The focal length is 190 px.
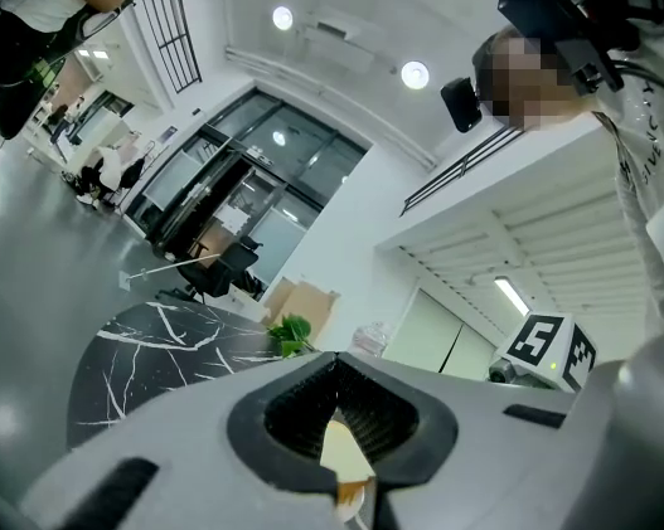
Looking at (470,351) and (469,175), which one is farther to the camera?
(470,351)

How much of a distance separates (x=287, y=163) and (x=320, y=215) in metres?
1.49

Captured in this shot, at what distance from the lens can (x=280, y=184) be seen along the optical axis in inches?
140.44

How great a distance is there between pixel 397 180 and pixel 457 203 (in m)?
2.39

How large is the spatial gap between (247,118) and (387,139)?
3281 mm

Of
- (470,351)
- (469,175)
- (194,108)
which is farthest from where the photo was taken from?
(470,351)

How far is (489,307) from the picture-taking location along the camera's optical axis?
3.49 meters

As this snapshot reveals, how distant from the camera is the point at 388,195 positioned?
3.64 metres

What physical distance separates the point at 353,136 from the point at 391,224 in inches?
91.02

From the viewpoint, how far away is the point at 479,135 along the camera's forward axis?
2.43 meters

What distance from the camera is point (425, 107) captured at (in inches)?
112.12

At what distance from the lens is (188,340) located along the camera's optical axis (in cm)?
24.1

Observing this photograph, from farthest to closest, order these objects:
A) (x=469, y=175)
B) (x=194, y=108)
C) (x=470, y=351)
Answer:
(x=470, y=351) > (x=194, y=108) > (x=469, y=175)

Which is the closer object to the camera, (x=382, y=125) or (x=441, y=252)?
(x=441, y=252)

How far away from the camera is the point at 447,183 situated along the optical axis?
7.755 feet

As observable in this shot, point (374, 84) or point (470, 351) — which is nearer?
point (374, 84)

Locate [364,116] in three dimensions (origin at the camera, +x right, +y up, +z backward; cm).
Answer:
(70.4, 325.1, -348.0)

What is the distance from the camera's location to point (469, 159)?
82.02 inches

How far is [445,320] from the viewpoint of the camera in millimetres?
3779

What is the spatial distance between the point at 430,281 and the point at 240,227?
3.90 m

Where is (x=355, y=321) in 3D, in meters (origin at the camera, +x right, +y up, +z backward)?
(0.420, -1.003, -3.270)

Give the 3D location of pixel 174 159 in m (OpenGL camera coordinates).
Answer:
(-3.408, 2.258, -3.098)

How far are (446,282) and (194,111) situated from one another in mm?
6650
